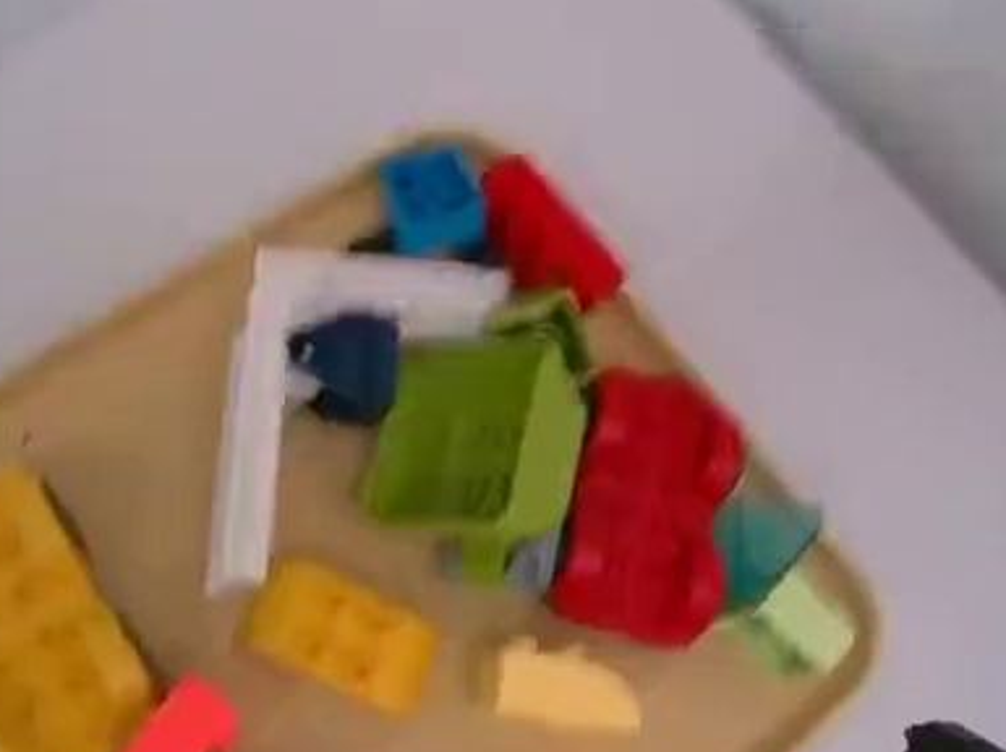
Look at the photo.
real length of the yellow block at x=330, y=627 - 6 cm
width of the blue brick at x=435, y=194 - 4 cm
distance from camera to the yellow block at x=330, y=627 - 33 cm
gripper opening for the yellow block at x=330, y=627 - 3 cm
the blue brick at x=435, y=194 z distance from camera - 38 cm
